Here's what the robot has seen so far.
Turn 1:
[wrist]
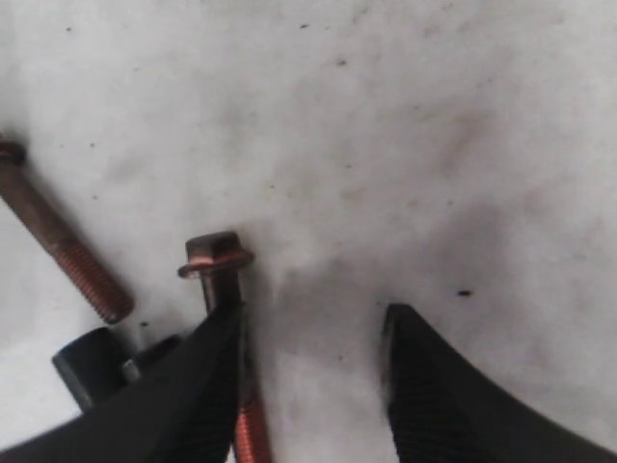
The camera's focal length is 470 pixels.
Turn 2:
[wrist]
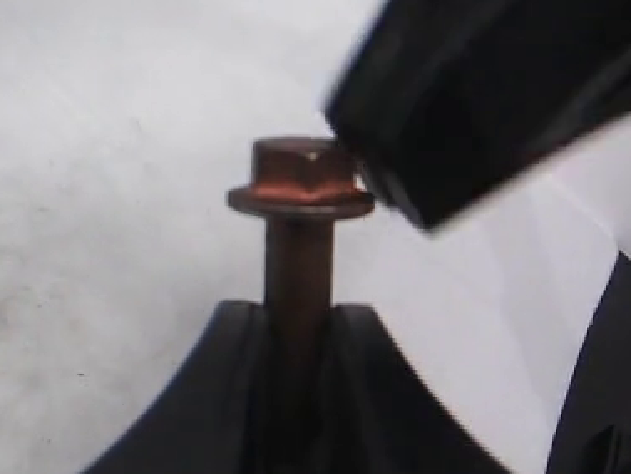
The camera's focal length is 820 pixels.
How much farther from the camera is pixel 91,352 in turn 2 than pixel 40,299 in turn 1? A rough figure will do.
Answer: 209 millimeters.
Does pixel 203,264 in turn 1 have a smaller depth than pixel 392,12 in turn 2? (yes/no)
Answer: No.
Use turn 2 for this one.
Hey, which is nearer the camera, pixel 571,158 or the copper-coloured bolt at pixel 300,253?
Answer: The copper-coloured bolt at pixel 300,253.
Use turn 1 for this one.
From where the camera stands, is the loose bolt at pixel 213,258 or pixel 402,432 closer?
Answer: Pixel 402,432.
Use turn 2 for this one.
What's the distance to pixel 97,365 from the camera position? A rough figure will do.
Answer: 367 millimeters.
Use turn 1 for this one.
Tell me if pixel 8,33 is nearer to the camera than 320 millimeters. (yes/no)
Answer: Yes.
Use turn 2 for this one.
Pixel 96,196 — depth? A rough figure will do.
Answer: 431 millimeters.
